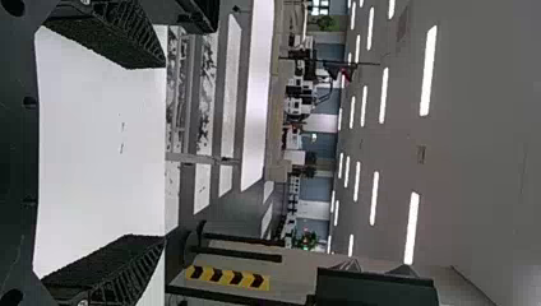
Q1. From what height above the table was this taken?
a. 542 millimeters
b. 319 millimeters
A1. b. 319 millimeters

